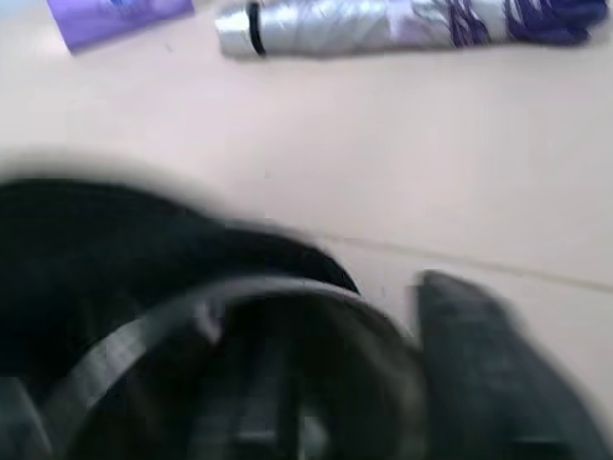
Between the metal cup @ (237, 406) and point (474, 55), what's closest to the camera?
the metal cup @ (237, 406)
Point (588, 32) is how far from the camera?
28.6 centimeters
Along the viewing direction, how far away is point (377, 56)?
32.2 centimeters
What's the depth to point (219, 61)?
37.0 centimeters
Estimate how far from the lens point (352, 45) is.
32.5 centimeters
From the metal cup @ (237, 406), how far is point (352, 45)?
30.1 centimeters
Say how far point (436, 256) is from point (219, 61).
26.0 centimeters
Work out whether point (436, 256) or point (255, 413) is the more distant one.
point (436, 256)
